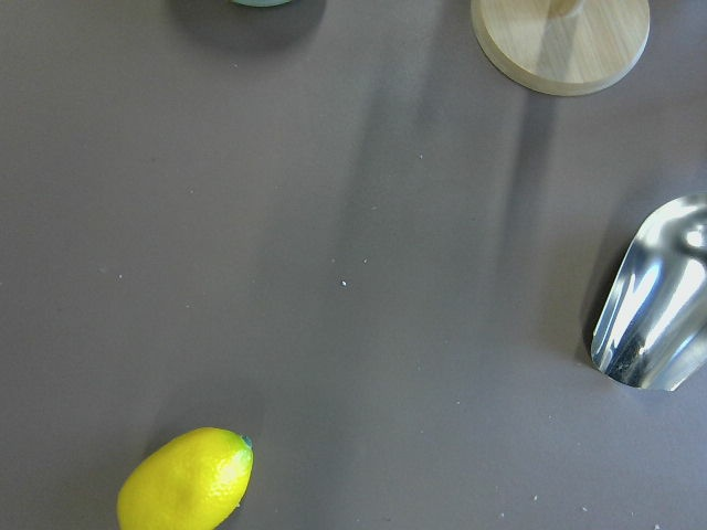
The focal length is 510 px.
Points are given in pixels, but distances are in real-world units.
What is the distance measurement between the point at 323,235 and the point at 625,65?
28.4 cm

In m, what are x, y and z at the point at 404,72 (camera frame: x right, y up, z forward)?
(0.041, 0.159, 0.424)

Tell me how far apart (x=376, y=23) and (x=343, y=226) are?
180 mm

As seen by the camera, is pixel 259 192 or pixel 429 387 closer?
pixel 429 387

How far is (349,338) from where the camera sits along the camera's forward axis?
380mm

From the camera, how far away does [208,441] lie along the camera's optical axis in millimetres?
319

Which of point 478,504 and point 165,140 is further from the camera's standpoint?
point 165,140

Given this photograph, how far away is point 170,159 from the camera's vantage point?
404 mm

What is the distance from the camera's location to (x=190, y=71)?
1.375ft

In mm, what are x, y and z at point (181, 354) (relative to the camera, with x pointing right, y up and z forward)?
(-127, -67, 375)

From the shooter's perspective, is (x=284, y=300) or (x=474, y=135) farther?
(x=474, y=135)

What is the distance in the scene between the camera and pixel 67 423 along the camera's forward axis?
363 mm

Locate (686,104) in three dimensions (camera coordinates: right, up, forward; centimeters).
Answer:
(27.7, 13.3, 42.5)

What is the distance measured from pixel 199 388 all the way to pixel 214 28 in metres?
0.293

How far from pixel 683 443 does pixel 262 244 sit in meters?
0.343

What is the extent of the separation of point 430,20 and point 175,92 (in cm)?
22.2

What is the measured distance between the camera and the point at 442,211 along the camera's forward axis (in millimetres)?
401

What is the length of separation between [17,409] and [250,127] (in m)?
0.270

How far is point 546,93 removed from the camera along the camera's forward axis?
421mm

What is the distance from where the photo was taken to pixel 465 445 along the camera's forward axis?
367mm

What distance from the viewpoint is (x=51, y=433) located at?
14.24 inches
